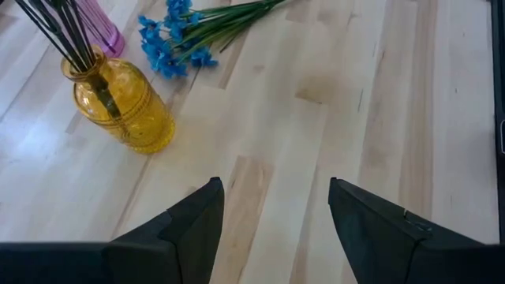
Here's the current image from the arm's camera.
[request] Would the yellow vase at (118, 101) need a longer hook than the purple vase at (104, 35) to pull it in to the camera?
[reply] no
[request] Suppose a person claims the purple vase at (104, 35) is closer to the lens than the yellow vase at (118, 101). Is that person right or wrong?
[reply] wrong
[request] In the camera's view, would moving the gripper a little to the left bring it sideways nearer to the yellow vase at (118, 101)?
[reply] yes
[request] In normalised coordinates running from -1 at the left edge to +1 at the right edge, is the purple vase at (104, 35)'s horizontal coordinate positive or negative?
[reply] negative
